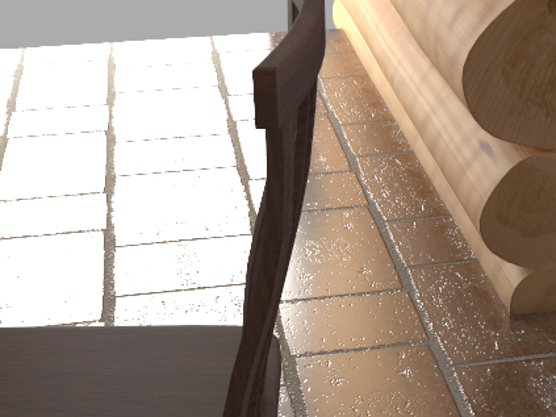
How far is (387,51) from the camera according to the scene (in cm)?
399

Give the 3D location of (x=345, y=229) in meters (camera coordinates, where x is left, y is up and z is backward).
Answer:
(-0.21, -0.06, -3.55)

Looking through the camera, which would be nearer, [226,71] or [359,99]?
[359,99]

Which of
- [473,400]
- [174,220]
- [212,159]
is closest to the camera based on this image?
[473,400]

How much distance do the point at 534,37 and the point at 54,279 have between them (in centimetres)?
151

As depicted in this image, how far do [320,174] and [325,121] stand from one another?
0.48 meters

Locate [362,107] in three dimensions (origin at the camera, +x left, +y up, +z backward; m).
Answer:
(-0.32, 0.39, -4.48)

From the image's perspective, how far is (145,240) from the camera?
355 cm

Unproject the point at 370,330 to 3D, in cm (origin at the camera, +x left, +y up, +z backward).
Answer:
(-24, -32, -302)

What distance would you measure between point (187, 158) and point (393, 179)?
0.74 m

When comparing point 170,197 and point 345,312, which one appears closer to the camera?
point 345,312

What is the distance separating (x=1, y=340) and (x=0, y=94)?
136 inches

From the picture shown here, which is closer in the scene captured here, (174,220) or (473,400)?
(473,400)

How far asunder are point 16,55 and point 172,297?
231 cm

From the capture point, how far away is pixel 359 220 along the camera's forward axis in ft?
11.8

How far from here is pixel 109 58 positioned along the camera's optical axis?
5105mm

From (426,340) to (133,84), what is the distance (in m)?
2.23

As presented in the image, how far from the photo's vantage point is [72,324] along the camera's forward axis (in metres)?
3.13

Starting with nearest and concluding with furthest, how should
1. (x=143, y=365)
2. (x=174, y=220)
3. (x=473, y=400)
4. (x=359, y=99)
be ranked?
(x=143, y=365) < (x=473, y=400) < (x=174, y=220) < (x=359, y=99)

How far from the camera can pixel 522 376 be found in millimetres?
2797

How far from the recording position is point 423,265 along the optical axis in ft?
10.9

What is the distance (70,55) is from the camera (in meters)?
5.16

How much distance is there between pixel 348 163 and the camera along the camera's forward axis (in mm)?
3998
